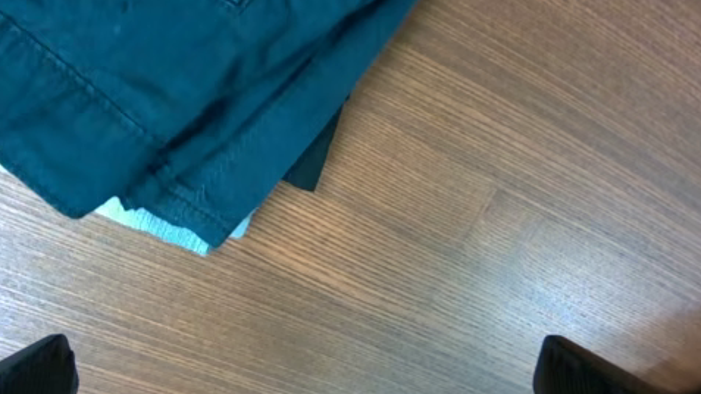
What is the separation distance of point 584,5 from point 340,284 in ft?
0.687

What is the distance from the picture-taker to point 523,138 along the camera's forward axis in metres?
0.284

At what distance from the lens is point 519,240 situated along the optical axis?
297 mm

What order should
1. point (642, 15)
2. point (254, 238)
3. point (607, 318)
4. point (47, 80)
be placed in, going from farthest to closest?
point (607, 318)
point (642, 15)
point (254, 238)
point (47, 80)

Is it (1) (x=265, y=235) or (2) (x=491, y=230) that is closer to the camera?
(1) (x=265, y=235)

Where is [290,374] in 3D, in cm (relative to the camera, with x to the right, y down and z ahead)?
(-3.6, 10.4, 27.8)

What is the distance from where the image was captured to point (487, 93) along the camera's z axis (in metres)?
0.273

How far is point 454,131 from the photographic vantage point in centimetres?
27.3

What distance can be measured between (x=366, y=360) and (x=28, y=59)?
0.232 metres

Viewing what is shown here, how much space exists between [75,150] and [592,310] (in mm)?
313

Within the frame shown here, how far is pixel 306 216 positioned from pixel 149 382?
0.421 feet

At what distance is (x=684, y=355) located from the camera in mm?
348

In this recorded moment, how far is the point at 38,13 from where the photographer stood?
0.150m

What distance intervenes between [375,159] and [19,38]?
0.173 meters

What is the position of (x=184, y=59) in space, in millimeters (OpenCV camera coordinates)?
(-56, -47, 157)

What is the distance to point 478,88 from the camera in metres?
0.271

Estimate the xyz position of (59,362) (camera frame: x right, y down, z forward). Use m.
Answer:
(-0.055, 0.031, 0.086)

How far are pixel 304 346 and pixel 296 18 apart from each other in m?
0.186

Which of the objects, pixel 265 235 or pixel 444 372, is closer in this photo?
pixel 265 235

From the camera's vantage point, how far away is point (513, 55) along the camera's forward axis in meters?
0.273

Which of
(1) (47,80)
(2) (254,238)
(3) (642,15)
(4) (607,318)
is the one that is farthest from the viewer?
(4) (607,318)

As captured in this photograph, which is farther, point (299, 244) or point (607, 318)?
point (607, 318)

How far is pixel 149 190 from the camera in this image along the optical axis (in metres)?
0.175
